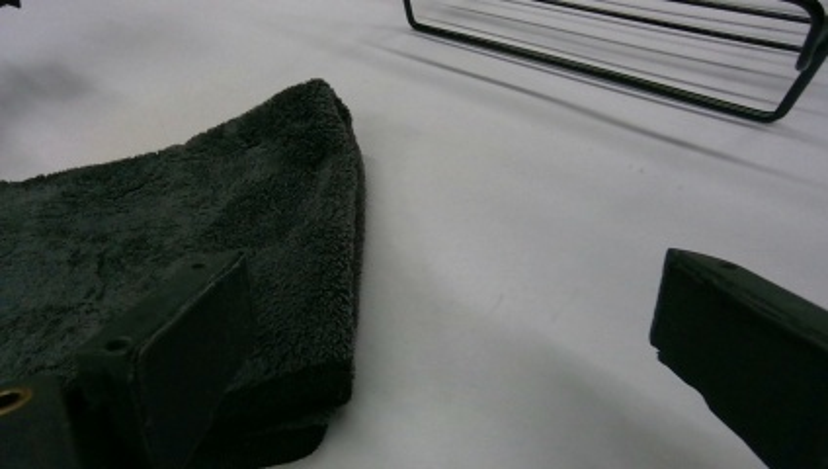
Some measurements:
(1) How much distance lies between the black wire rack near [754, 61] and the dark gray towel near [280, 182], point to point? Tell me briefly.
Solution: I get 8.8 inches.
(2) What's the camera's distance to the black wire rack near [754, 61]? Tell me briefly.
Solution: Roughly 7.7 inches.
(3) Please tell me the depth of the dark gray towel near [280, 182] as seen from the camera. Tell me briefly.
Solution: The camera is 7.0 inches from the dark gray towel near [280, 182].
